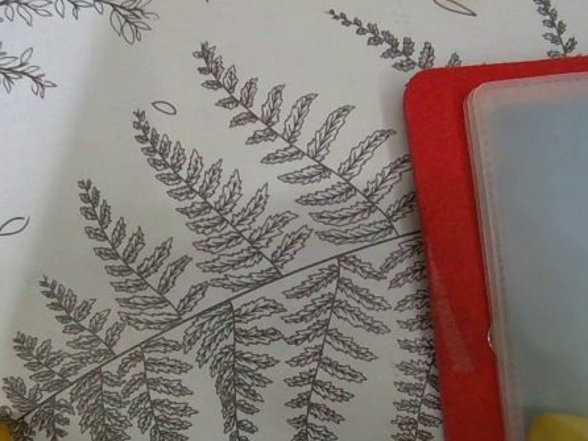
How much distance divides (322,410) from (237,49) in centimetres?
7.6

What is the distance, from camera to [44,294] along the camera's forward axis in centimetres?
9.8

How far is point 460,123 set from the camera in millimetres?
102

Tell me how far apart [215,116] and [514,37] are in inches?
2.60

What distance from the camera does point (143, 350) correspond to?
9.7cm

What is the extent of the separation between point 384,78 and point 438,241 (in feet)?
0.121

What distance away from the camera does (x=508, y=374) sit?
3.75 inches

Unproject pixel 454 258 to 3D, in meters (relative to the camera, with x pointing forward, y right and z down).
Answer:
(0.099, 0.030, 0.007)

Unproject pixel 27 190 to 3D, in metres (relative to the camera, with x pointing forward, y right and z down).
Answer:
(0.101, -0.054, -0.006)

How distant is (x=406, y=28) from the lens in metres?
0.114

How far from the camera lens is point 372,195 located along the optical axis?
0.107 metres

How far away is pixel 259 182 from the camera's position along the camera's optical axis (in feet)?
0.345

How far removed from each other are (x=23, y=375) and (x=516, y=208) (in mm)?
100

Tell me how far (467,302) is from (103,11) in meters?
0.095

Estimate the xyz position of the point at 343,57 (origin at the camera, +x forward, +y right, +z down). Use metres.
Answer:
(0.112, 0.010, -0.034)

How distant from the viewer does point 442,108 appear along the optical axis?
0.104 m

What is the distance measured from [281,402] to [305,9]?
0.082m

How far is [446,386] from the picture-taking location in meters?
0.096
